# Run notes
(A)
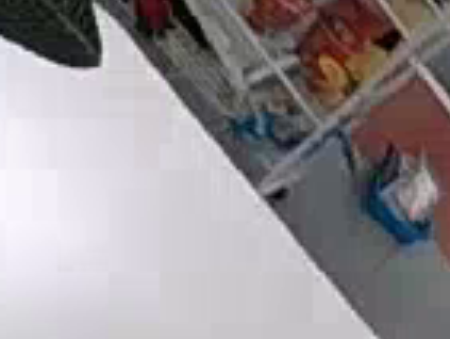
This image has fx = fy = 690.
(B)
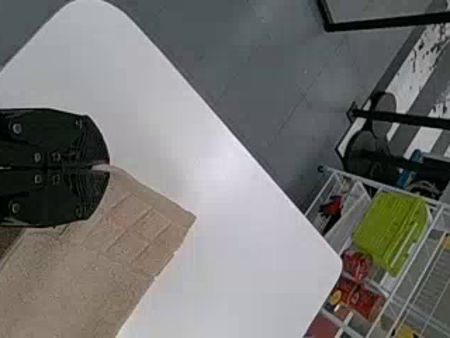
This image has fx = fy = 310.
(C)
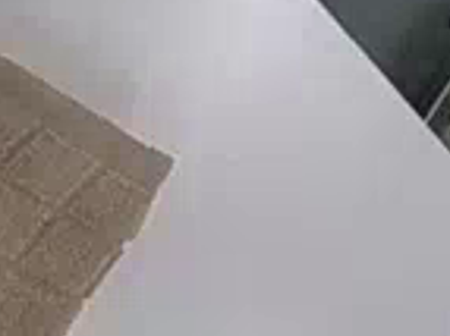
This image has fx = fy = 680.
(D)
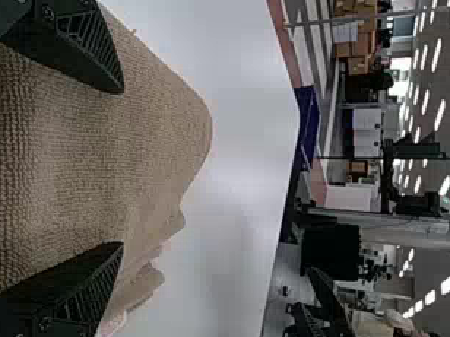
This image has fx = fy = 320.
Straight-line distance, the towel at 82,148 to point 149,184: 0.07 meters.
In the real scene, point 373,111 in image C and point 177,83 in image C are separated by 0.14 meters, point to point.
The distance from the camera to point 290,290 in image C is 0.41 meters.
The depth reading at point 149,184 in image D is 0.24 meters.
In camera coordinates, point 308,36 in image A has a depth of 1.54 meters.
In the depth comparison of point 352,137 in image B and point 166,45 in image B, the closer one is point 166,45 in image B.
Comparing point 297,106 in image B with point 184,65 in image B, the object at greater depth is point 297,106 in image B.
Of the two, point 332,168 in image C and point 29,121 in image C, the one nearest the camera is point 29,121 in image C.
